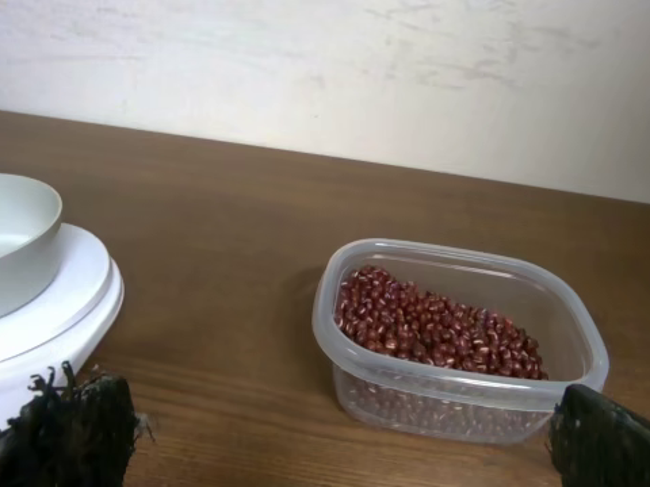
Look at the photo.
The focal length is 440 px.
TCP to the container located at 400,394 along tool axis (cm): 10.5
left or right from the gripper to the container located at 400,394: right
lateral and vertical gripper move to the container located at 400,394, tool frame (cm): right: 2.6 and down: 9.7
